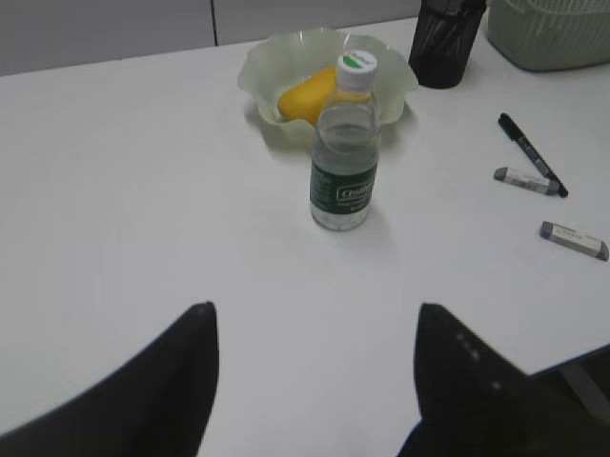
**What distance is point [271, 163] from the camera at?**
That's 52.7 cm.

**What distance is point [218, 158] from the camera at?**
That's 52.9 cm.

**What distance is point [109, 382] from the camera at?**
That's 8.2 cm.

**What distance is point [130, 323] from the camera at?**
That's 38.6 cm.

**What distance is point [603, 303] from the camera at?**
That's 42.0 cm.

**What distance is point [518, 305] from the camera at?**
That's 41.4 cm.

